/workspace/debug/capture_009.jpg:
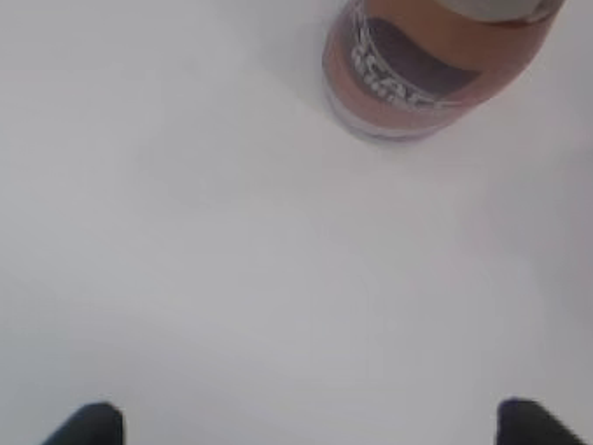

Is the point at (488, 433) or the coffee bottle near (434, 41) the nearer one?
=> The nearer one is the coffee bottle near (434, 41).
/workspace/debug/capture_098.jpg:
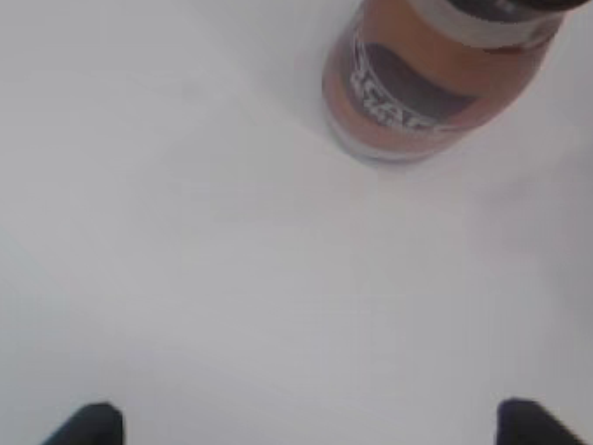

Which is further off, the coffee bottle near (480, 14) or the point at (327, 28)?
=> The point at (327, 28) is deeper.
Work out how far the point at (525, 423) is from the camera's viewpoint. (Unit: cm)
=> I'd estimate 10.9 cm.
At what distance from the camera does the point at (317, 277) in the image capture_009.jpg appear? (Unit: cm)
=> I'd say 31.2 cm.
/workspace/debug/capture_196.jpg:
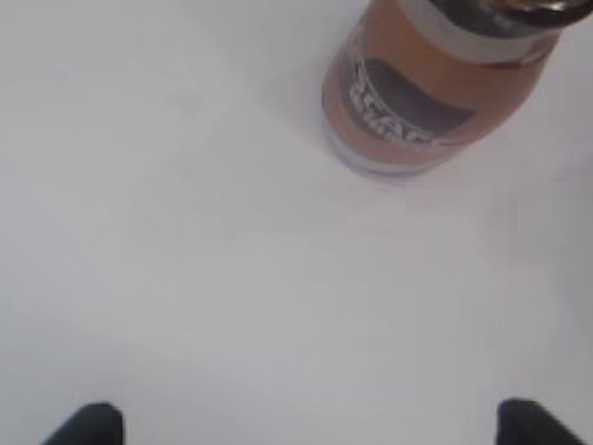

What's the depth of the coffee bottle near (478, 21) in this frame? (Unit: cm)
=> Estimated at 21.3 cm.
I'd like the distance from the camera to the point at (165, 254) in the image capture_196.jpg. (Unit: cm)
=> Roughly 30.7 cm from the viewpoint.
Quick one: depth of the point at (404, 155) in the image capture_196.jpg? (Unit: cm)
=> Its depth is about 28.7 cm.
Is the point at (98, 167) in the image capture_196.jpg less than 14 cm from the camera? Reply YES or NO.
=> NO
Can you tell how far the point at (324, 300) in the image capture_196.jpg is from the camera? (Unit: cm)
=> About 31.5 cm from the camera.
